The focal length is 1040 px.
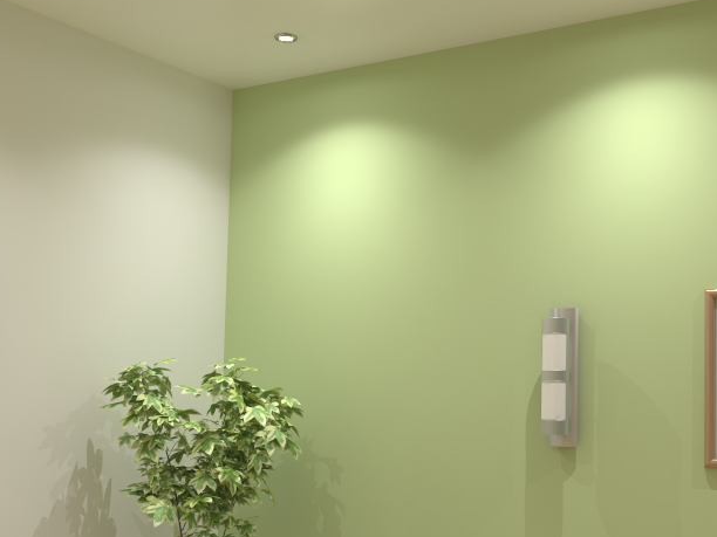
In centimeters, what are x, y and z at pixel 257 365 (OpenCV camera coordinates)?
(-52, 50, 530)

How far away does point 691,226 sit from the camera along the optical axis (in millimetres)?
4097

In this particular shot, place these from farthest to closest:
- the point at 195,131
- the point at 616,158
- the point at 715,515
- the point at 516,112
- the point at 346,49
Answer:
1. the point at 195,131
2. the point at 346,49
3. the point at 516,112
4. the point at 616,158
5. the point at 715,515

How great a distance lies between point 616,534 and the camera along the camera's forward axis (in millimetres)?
4102

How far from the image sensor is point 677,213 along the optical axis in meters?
4.14

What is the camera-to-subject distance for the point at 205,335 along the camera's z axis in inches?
210

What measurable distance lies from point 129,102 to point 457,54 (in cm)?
156

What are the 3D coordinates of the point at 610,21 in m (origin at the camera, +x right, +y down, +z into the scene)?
(1.06, -1.04, 4.41)

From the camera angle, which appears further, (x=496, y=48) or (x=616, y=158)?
(x=496, y=48)

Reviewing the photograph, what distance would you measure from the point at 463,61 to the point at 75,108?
1.76 m

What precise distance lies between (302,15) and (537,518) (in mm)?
2366

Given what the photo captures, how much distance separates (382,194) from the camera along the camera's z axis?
498 cm

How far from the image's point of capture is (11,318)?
14.4ft

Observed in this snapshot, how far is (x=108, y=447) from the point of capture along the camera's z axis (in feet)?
15.6

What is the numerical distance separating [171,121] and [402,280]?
4.67 feet

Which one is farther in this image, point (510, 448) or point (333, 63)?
point (333, 63)

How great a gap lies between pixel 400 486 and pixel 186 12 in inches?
90.2

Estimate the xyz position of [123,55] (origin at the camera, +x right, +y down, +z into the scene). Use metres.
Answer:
(-1.10, -1.00, 5.01)

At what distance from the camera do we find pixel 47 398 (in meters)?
4.51

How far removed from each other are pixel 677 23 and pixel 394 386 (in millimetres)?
1995

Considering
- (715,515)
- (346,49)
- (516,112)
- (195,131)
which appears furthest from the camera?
(195,131)

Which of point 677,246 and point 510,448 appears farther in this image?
point 510,448

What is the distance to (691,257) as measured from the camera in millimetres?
4080
